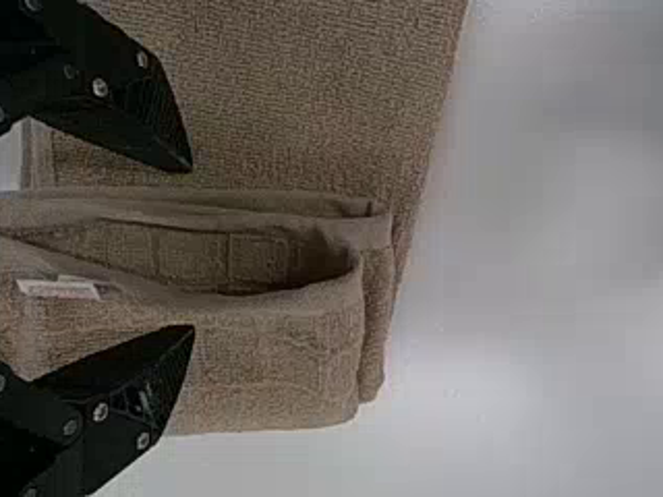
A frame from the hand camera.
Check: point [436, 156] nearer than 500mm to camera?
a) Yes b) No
a) Yes
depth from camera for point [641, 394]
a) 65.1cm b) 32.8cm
b) 32.8cm
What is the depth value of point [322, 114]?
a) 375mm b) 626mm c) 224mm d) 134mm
c) 224mm
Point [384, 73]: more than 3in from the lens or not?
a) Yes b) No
a) Yes
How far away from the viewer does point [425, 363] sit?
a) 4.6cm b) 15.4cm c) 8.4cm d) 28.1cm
d) 28.1cm
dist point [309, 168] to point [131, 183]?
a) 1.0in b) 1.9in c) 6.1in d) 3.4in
d) 3.4in
